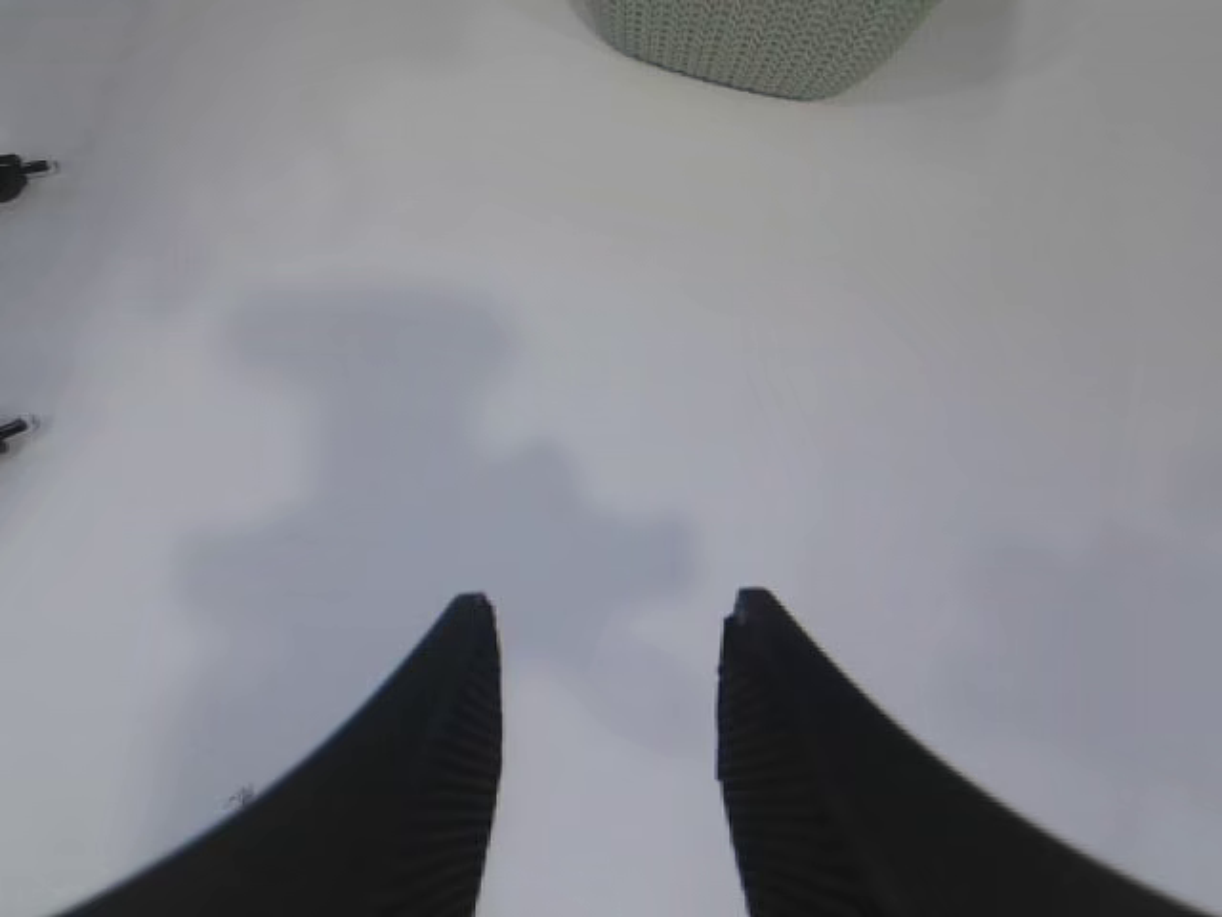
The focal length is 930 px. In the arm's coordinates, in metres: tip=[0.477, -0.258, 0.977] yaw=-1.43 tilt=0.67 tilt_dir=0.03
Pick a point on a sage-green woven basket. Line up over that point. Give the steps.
Sage-green woven basket: at (791, 48)
Spot straight below the gripper: (541, 637)
Offset right in the image ≈ 0.090 m
Offset up in the image ≈ 0.214 m
Image right, in the arm's axes = (cos(yaw), sin(yaw)) = (cos(-1.43), sin(-1.43)) = (0.140, -0.990)
Image up, in the arm's axes = (-sin(yaw), cos(yaw)) = (0.990, 0.140)
Move = offset right · image right + offset up · image up = 0.090 · (0.140, -0.990) + 0.214 · (0.990, 0.140) = (0.224, -0.059) m
Goal = tip + move = (0.477, -0.258) + (0.224, -0.059) = (0.701, -0.317) m
Length of the move = √(0.224² + (-0.059)²) = 0.232 m
Lined up already (within 0.02 m)? 0.232 ≥ 0.02, so no
